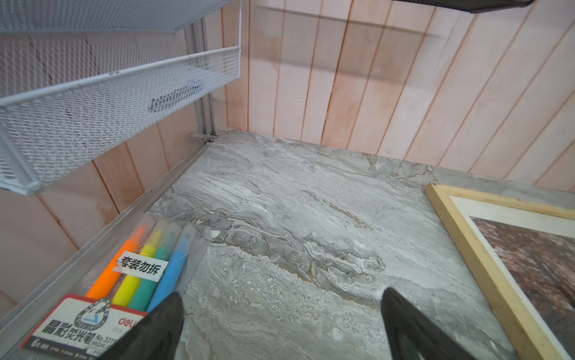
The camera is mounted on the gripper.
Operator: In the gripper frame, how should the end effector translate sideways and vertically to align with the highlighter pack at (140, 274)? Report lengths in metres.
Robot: Left 0.138 m, down 0.074 m
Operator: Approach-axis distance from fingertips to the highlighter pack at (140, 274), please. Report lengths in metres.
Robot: 0.082 m
